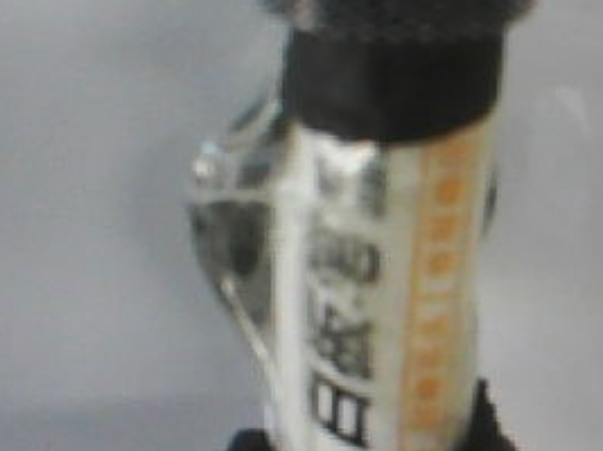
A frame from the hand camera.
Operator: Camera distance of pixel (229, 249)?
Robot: 10.9 cm
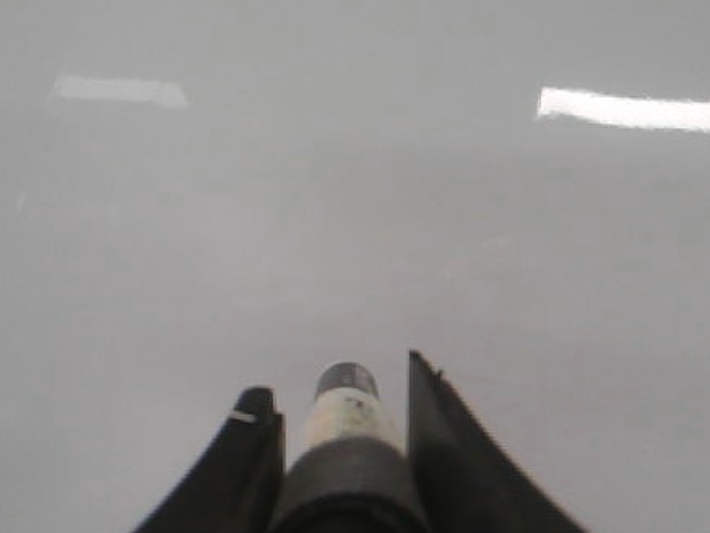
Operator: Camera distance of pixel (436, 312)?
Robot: 29.0 cm
